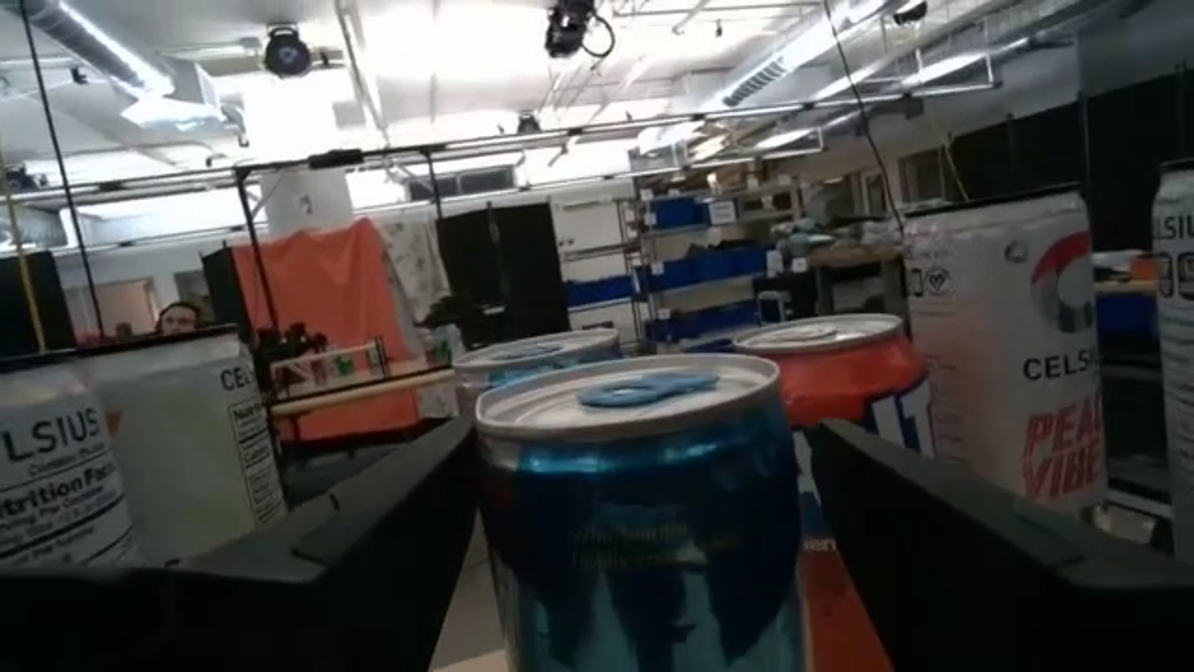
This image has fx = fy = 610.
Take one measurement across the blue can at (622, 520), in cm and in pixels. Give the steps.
Physical span ≈ 4.8 cm
Opposite edges: (488, 530), (797, 508)
Span in pixels = sqrt((797 - 488)^2 + (530 - 508)^2) = 310 px
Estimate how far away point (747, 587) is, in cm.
8.6
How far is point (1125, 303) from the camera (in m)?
2.37
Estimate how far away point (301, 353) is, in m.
2.60
